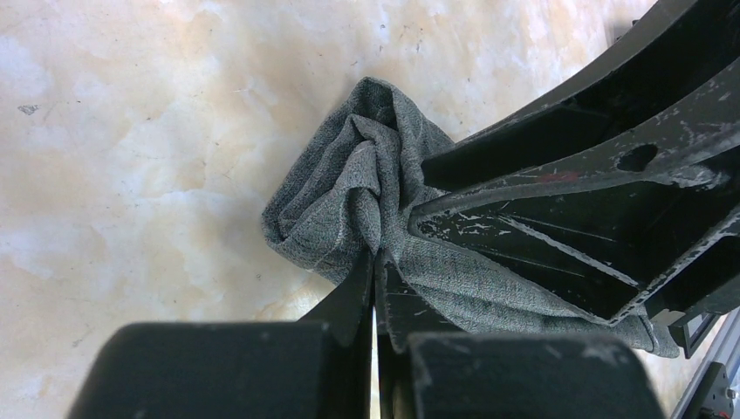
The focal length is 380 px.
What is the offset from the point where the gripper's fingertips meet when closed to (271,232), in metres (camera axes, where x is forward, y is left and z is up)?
(0.002, 0.042, 0.010)

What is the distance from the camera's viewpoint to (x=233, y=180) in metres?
0.15

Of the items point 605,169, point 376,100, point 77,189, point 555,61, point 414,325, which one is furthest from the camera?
point 555,61

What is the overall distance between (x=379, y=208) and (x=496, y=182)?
4.6cm

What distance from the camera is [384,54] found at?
197 mm

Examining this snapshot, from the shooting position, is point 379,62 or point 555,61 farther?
point 555,61

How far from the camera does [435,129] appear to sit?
0.18 meters

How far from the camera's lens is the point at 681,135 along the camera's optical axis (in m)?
0.09

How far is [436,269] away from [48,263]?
0.15 metres

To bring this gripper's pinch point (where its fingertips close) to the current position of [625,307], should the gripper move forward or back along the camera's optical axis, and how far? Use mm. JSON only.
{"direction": "back", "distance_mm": 26}

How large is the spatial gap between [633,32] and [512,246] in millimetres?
83

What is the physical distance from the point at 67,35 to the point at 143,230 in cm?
6.9

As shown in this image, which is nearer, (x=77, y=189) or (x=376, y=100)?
(x=77, y=189)

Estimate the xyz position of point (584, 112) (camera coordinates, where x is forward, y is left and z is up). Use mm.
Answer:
(131, -73, 34)

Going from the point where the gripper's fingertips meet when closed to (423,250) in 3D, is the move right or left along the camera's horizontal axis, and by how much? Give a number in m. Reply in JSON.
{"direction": "right", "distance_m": 0.022}

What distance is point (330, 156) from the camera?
6.33 inches

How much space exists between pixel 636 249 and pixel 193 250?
15.6 cm

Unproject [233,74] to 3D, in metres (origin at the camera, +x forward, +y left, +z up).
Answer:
(0.154, 0.059, 0.055)

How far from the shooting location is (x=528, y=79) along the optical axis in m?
0.27

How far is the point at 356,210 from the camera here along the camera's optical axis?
14.2 centimetres

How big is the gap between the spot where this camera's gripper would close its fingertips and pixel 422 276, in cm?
3.5

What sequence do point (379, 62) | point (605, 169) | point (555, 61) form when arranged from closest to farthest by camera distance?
point (605, 169), point (379, 62), point (555, 61)

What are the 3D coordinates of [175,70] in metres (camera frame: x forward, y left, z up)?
(0.142, 0.076, 0.053)

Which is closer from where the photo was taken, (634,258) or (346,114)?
(634,258)

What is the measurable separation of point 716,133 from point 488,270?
11.6 centimetres

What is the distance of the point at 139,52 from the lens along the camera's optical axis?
136 millimetres

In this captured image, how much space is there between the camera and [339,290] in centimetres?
10.1
